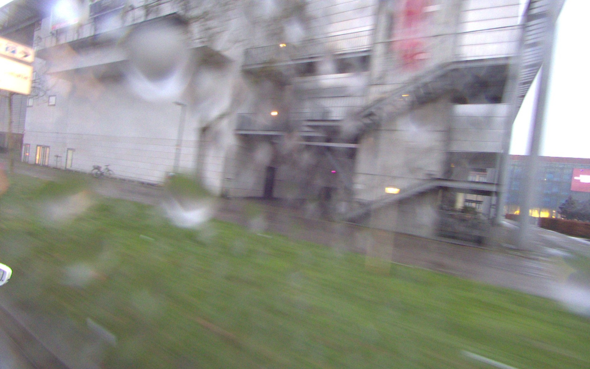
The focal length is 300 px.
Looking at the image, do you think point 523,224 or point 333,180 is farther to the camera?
point 333,180

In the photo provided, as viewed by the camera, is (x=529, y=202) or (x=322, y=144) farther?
(x=322, y=144)

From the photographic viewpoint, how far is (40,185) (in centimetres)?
1247

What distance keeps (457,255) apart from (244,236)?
20.1 feet

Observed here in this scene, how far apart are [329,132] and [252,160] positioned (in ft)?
25.2

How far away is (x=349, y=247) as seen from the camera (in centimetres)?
790

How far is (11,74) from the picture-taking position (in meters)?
9.93

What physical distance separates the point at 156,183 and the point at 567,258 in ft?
75.0

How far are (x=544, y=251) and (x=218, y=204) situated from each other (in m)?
13.9

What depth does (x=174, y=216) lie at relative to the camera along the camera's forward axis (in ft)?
28.4

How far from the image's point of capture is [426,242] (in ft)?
34.1

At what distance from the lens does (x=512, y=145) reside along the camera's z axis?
24.8 m

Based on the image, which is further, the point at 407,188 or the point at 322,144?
the point at 322,144

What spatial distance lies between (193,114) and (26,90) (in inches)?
432

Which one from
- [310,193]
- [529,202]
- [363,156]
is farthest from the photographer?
[310,193]

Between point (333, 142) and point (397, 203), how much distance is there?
5.82 meters

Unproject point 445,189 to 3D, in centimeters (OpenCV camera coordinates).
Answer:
(630, -15, 1285)

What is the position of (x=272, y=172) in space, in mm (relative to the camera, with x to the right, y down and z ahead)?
(-1927, -1514, 23992)

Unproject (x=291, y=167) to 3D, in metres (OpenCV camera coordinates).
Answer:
(-0.41, -2.14, 26.20)

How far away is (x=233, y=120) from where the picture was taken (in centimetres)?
1960

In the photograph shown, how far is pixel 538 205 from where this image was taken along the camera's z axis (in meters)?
11.3

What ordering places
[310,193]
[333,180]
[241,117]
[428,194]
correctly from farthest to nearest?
[333,180], [310,193], [241,117], [428,194]

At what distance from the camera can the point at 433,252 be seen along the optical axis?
8.81 m
